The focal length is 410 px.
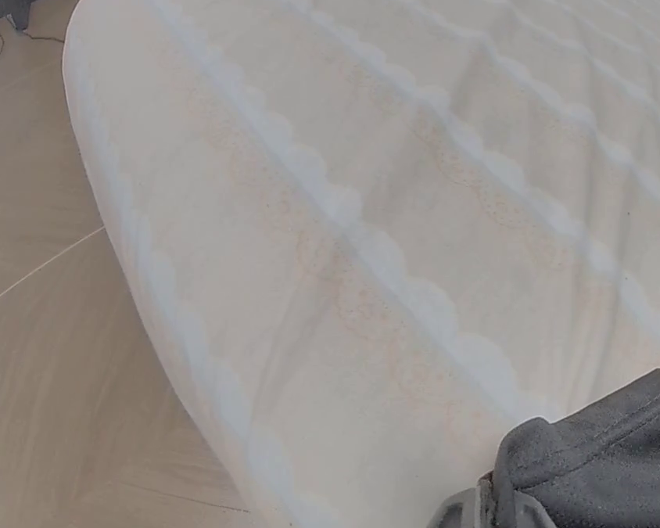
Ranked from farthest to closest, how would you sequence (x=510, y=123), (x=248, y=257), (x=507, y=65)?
(x=507, y=65), (x=510, y=123), (x=248, y=257)

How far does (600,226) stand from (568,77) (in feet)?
0.42

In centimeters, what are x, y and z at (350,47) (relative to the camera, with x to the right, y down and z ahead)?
(0.5, -12.9, 23.5)

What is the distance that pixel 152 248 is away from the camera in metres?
0.18

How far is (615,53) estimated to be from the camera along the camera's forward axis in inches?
9.76

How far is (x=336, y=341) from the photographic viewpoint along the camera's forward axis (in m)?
0.14

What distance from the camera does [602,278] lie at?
0.14 meters

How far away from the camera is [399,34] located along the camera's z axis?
0.803ft

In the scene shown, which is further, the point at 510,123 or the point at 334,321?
the point at 510,123

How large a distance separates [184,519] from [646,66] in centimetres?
69.5

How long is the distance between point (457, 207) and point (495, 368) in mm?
71

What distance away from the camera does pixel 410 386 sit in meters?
0.13

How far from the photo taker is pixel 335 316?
144mm

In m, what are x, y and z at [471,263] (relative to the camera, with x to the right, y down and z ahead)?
(0.054, -0.001, 0.150)

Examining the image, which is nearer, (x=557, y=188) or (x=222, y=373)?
(x=222, y=373)

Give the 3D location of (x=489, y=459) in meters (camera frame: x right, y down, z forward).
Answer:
(0.046, 0.062, 0.111)

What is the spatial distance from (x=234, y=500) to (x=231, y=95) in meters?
0.47

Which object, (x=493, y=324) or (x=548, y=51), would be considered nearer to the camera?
(x=493, y=324)

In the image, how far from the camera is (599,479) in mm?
92

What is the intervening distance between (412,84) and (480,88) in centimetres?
3.9

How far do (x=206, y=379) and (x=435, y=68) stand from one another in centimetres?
19.8

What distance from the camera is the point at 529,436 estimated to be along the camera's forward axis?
106 mm

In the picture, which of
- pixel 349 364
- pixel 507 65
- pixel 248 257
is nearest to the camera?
pixel 349 364
